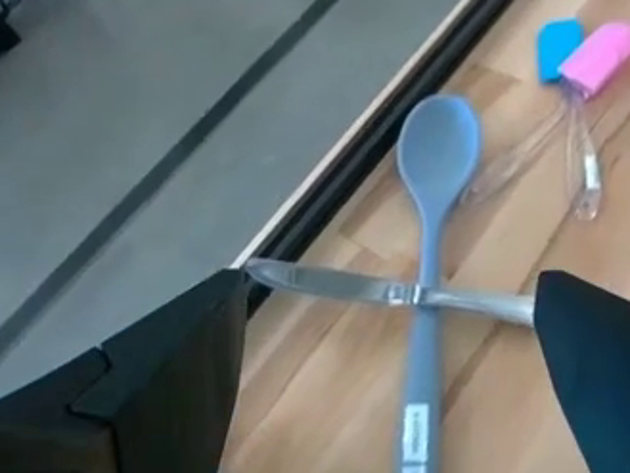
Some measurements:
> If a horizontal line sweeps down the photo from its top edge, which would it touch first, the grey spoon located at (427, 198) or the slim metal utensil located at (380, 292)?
the grey spoon
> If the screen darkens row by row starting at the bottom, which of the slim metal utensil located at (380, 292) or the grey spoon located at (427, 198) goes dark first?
the slim metal utensil
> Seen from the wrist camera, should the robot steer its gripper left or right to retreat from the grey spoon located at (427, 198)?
left
